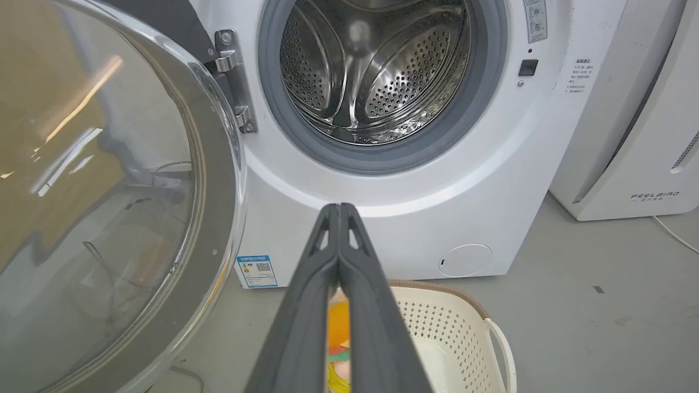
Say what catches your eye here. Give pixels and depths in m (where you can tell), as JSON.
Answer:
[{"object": "burger plush toy", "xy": [338, 326]}, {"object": "basket", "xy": [441, 319], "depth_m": 0.526}]

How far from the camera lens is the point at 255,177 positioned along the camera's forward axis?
47.0cm

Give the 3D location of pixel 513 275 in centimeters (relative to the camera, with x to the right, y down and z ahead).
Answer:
(39.5, 19.3, 69.2)

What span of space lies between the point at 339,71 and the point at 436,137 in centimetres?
39.7

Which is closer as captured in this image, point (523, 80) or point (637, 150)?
point (523, 80)

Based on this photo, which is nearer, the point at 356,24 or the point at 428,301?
the point at 428,301

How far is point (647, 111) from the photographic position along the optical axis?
592mm

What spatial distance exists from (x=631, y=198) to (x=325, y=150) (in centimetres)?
84.7

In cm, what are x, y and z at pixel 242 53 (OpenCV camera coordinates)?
(-14.5, -19.2, 37.5)

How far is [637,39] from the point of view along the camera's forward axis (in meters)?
0.57

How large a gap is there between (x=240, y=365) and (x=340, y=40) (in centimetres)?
75.5

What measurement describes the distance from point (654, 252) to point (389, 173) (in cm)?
78.6

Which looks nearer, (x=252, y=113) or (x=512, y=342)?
(x=252, y=113)

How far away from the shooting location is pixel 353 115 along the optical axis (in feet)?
2.65

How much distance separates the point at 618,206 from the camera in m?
0.77

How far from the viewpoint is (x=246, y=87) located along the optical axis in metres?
0.40

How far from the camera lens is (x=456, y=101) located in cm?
45.5

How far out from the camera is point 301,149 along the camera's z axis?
0.47 meters
